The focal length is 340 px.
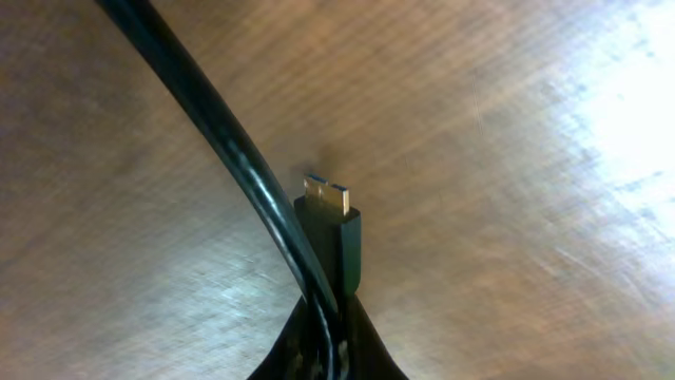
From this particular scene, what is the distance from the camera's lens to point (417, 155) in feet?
0.24

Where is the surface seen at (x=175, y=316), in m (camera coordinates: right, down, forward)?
(-0.051, 0.041, 0.109)

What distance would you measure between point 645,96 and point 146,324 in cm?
14.5

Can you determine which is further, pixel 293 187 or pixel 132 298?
pixel 132 298

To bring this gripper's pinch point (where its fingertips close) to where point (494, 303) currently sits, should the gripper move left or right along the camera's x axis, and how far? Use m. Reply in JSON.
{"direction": "right", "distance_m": 0.042}

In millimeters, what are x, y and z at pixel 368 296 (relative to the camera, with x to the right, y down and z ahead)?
(9, 30, 94)

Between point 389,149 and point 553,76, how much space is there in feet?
0.11

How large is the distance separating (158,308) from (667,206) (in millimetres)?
136

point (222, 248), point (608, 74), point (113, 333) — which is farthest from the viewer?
point (113, 333)

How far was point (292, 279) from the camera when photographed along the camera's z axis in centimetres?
9.5

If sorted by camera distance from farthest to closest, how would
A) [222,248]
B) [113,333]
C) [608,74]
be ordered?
[113,333] > [222,248] > [608,74]

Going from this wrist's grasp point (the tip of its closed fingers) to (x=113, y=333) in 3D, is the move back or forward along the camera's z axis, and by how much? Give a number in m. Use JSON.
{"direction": "forward", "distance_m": 0.023}

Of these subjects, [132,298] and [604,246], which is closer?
[604,246]

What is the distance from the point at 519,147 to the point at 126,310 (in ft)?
0.41

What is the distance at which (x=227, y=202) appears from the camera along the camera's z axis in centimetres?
8.6

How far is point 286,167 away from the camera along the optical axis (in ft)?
0.26

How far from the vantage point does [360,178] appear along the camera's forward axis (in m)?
0.08

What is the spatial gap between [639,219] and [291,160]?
0.254 ft

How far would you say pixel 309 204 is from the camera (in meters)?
0.08

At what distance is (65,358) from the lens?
129mm

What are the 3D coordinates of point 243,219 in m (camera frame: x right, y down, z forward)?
(-0.023, 0.008, 0.088)

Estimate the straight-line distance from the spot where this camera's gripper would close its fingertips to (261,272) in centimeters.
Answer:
2.3

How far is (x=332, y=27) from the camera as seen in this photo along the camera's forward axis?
0.212ft

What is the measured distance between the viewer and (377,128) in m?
0.07

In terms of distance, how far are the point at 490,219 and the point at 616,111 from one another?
0.103 ft

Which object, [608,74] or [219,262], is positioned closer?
[608,74]

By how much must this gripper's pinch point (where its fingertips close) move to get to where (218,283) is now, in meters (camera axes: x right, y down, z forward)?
(-0.034, -0.007, 0.005)
